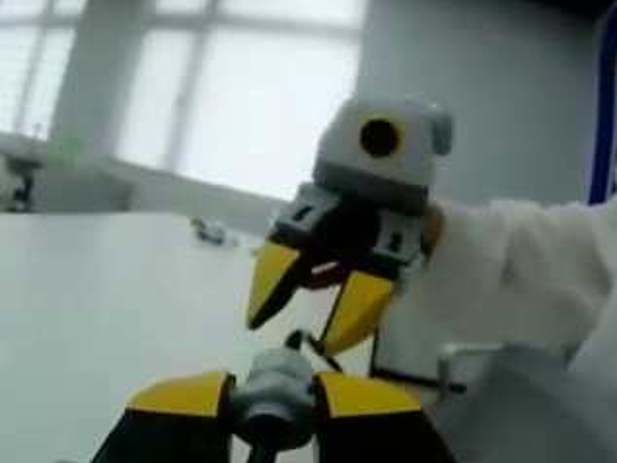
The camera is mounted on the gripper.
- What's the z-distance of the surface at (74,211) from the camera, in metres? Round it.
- Around 1.56 m.
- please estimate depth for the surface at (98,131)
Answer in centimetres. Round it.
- Around 263 cm.
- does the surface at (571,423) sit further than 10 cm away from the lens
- Yep.
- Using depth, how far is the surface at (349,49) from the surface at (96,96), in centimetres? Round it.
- Around 185 cm.
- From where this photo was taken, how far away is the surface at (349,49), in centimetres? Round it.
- Around 234 cm.
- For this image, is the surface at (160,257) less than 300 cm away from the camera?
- Yep.
